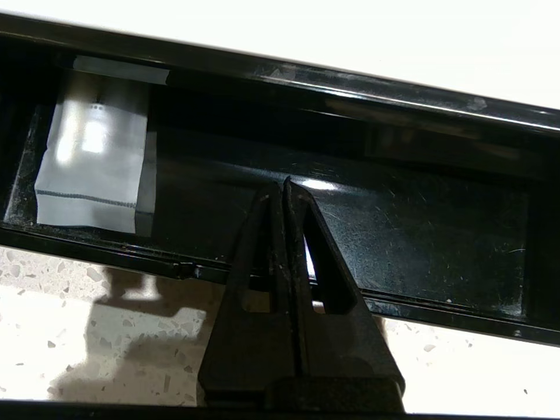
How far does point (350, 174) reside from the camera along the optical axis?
148 mm

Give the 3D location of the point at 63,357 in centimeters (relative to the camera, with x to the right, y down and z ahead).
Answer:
(-8.0, 5.5, 13.3)

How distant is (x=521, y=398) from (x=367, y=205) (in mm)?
90

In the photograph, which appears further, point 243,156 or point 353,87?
point 243,156

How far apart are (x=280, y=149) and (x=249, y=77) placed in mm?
55

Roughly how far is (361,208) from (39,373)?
13.4 centimetres

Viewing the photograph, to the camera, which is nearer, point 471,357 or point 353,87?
point 353,87

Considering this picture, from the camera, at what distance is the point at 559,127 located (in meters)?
0.103

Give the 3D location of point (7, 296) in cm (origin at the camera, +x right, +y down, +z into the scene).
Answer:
(-10.4, 3.3, 13.6)

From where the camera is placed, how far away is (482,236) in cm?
15.0

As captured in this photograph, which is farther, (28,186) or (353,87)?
(28,186)

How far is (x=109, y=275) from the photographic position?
5.53 inches

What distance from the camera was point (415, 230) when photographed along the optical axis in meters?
0.147

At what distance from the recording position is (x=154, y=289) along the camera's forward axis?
0.462 feet

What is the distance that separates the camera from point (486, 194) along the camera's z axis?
151 mm

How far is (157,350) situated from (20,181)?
0.274ft

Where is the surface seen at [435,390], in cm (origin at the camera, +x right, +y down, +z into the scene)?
(5.7, 6.7, 14.3)

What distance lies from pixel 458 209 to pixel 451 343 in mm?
51

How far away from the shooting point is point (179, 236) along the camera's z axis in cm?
14.0

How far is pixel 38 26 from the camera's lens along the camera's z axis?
9.4 centimetres

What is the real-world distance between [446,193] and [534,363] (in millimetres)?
71
